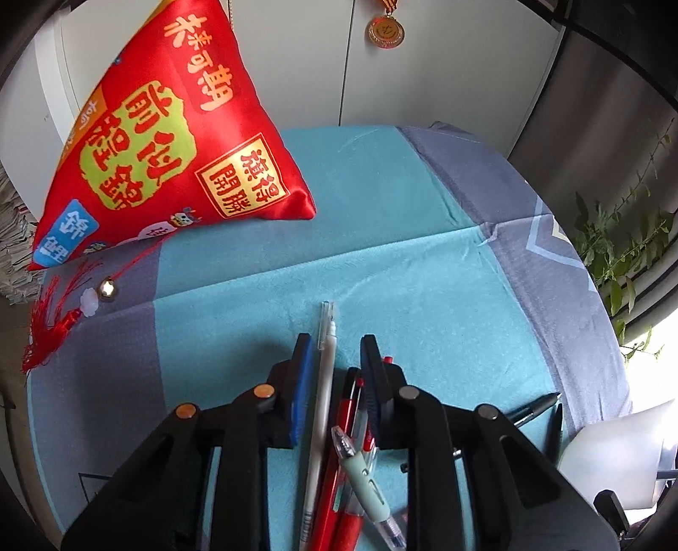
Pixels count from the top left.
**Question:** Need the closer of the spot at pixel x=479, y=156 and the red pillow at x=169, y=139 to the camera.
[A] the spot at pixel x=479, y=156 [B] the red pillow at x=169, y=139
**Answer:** [B]

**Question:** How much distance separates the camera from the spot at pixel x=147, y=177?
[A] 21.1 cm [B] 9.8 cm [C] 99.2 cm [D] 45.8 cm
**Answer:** [B]

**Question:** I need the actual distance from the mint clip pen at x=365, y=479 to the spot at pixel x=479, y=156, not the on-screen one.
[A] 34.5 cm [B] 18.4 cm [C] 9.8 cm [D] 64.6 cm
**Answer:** [A]

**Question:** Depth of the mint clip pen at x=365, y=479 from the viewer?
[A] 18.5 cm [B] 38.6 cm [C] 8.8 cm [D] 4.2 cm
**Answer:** [C]

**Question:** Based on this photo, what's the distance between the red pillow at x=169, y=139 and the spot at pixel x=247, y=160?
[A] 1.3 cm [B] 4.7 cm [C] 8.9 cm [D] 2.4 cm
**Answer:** [B]

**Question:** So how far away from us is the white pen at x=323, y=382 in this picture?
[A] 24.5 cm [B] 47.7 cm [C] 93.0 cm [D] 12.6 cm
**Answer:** [D]

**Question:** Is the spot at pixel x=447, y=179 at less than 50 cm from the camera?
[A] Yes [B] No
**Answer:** [A]

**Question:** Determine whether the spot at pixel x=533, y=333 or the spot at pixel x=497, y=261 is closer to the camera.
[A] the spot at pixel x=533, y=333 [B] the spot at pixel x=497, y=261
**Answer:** [A]

